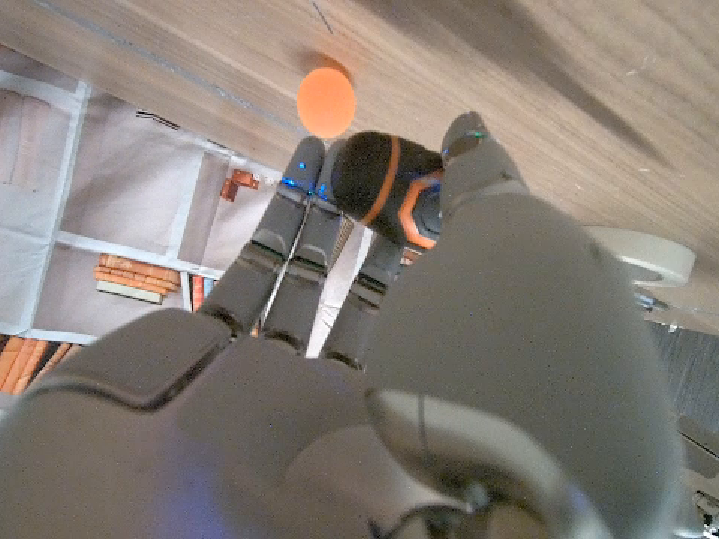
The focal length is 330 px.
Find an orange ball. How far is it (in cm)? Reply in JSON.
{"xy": [325, 95], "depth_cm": 22.5}
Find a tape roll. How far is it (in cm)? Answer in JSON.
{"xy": [659, 259], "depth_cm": 30.0}
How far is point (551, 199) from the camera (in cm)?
30.4
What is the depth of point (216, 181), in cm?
59.4
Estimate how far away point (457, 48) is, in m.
0.170
